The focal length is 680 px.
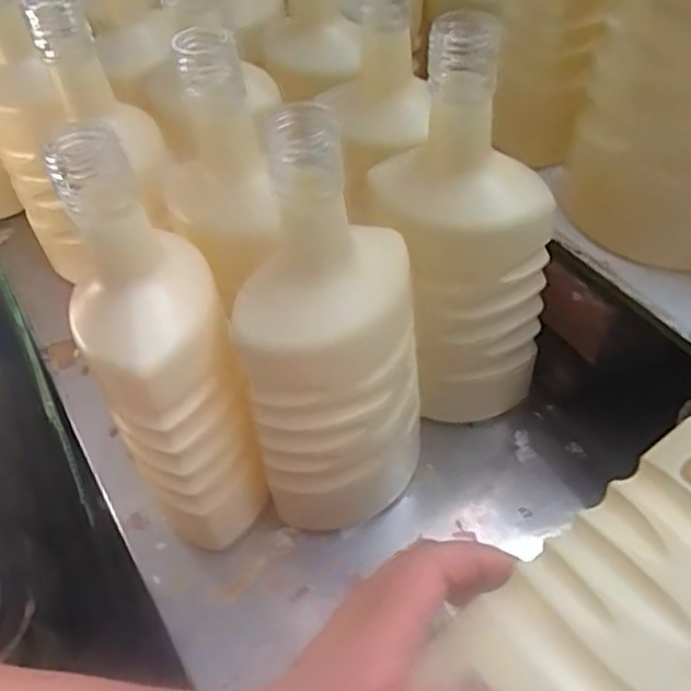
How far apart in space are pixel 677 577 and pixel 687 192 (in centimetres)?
19.2

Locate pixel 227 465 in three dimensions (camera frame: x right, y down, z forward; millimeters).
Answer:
(-63, 64, 364)

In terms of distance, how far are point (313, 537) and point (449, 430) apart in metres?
0.114

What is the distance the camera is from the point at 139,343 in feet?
0.951

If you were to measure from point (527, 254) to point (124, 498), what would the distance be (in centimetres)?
29.8

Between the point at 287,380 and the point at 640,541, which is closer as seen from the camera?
the point at 640,541

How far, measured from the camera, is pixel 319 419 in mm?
333

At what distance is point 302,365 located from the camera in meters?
0.305

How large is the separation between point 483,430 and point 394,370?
143 mm

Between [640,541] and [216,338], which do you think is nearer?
[640,541]

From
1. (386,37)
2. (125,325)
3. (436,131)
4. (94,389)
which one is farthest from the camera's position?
(94,389)

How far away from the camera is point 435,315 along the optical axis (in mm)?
375

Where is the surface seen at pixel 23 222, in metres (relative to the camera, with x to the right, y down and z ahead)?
(-0.293, -0.112, 0.609)

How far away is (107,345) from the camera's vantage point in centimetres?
29.4

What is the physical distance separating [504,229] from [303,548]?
0.218 meters

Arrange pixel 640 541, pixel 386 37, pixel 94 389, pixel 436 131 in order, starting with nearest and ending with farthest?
pixel 640 541
pixel 436 131
pixel 386 37
pixel 94 389

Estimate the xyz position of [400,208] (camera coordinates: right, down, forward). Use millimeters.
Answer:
(28, -71, 351)

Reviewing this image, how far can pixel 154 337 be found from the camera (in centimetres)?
29.3

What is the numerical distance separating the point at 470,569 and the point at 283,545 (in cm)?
15.9

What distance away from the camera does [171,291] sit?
301 mm

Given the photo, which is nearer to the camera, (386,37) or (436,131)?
(436,131)

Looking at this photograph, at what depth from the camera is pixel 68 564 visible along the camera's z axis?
2.733 feet

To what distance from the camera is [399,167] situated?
1.171 feet
